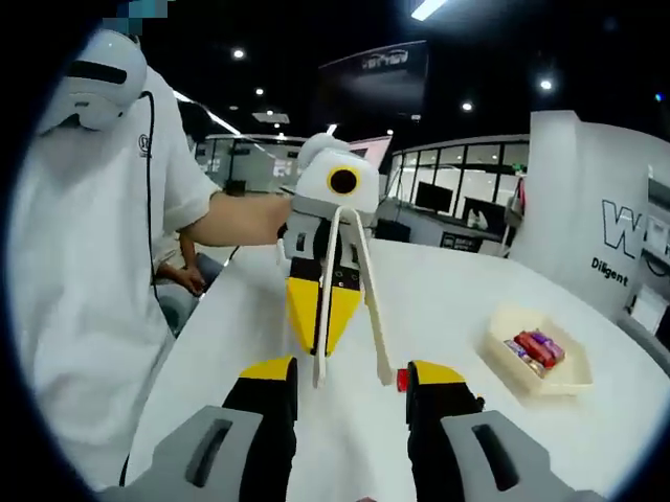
(1) What distance is point x=409, y=95 from the camera at in millimetres? Reply in plain English.
Solution: That's 550 mm.
(2) Of point x=247, y=274 and point x=467, y=291, is the latter farther from the camera? (yes/no)
Solution: Yes.
(3) Is point x=397, y=351 more than 350 mm from where the picture was taken? (yes/no)
Solution: No.
(4) Say how far point x=409, y=95 is from point x=430, y=343. I need it in millimetres. Reply in plain English.
Solution: About 715 mm apart.
(5) Where along the depth axis is point x=430, y=343, counting from the camera in millimetres? Reply in plain English.
Solution: Depth: 252 mm.
(6) Say which is nearer to the lens: point x=451, y=191 or point x=237, y=430. Reply in plain English.
Solution: The nearer one is point x=237, y=430.
